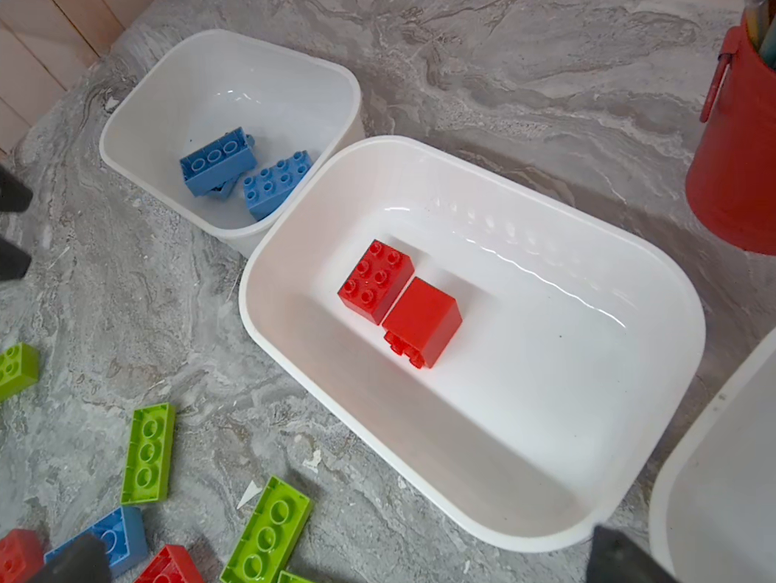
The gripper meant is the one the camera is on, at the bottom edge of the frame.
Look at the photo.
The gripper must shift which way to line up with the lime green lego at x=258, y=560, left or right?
left

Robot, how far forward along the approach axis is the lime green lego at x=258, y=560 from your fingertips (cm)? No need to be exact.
14 cm

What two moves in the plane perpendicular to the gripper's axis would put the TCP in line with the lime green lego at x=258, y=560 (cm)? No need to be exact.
6 cm left, 19 cm down

